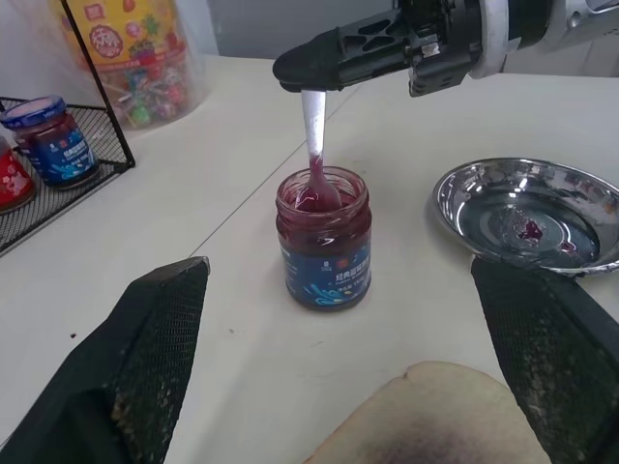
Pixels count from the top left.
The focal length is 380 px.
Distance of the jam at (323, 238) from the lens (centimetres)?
20.6 cm
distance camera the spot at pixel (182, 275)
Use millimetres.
82 mm
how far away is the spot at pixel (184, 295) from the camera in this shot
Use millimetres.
83 mm
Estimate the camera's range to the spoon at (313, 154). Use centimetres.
22.1 cm
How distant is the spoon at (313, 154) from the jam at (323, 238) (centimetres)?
5.1 cm
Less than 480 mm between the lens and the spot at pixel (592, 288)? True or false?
true
